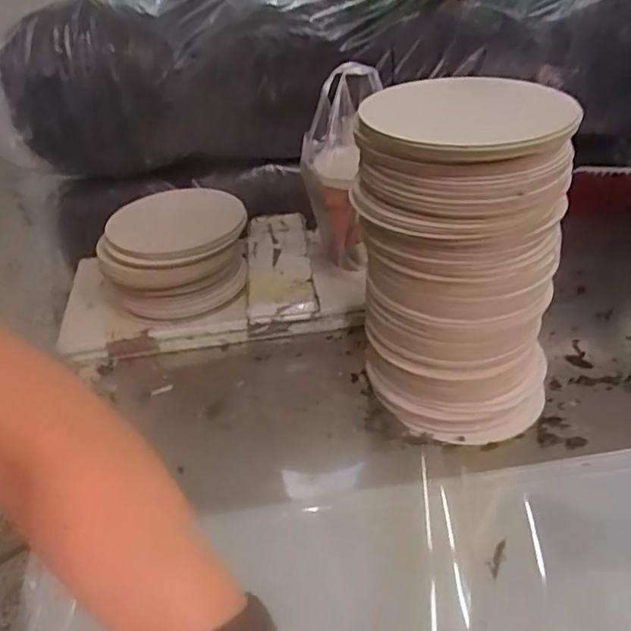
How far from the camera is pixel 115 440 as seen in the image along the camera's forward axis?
26.8cm

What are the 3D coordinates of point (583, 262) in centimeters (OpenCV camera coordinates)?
(30.2, -6.0, 68.2)

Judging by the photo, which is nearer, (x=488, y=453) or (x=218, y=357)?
(x=488, y=453)

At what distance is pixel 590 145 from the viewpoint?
2.512ft

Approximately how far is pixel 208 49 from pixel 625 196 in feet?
1.830

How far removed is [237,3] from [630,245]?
1.709 feet

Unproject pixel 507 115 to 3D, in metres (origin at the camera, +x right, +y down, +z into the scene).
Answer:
(0.151, -0.156, 0.474)

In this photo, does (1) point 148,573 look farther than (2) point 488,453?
No

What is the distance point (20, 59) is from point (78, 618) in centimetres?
53.8

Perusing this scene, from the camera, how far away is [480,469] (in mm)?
480

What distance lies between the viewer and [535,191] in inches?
15.31

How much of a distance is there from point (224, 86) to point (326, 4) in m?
0.134

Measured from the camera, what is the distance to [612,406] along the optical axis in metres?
0.526

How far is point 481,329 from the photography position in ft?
1.488

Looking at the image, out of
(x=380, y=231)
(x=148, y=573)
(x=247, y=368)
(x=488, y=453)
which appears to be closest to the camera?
(x=148, y=573)

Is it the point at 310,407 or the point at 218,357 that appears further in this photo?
the point at 218,357

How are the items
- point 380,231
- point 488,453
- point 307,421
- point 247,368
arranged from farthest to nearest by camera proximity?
point 247,368
point 307,421
point 488,453
point 380,231

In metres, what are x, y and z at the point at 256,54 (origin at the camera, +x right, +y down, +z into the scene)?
(-0.059, -0.262, 0.608)

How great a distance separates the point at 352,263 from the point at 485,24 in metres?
0.273

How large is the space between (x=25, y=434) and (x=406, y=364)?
31.8 centimetres

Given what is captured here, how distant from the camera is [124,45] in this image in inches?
24.81

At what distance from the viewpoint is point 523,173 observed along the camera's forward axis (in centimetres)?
37.9

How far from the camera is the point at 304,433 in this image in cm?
53.8
